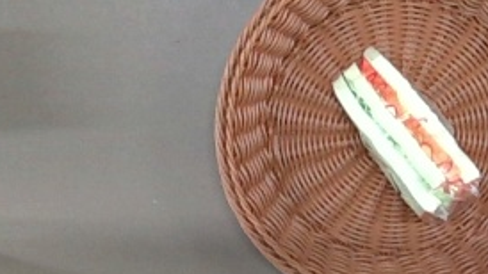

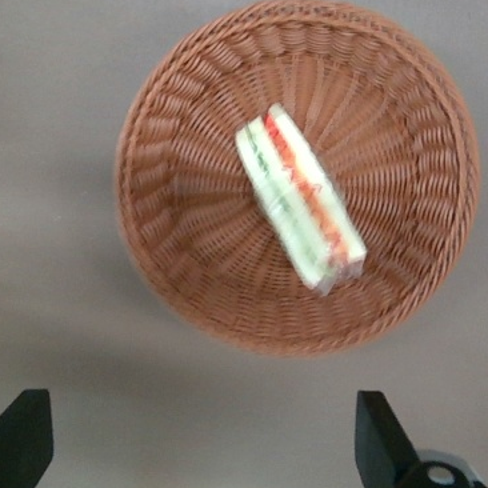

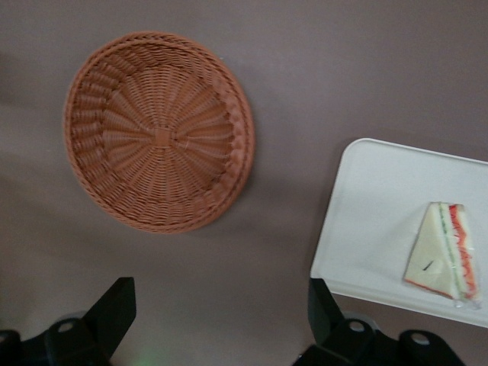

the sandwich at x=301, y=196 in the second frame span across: 53 millimetres.
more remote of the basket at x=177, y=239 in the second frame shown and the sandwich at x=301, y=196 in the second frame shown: The basket.
